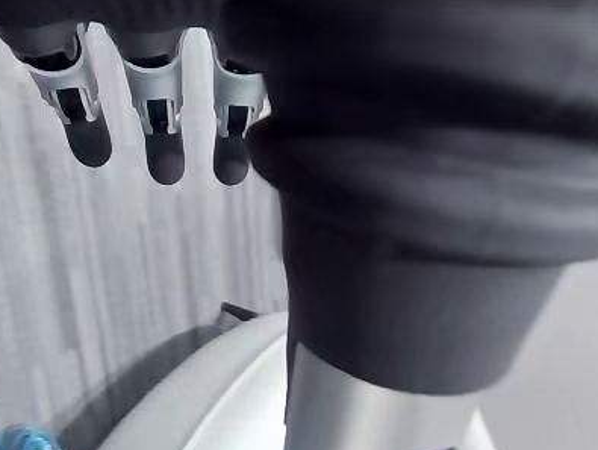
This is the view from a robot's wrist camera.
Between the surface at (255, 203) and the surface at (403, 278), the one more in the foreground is the surface at (403, 278).
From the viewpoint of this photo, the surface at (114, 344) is 77.9 centimeters away.
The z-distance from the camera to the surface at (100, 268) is 74.9 centimeters.
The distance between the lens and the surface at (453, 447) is 8.7 centimeters.
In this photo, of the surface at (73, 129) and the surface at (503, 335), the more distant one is the surface at (73, 129).
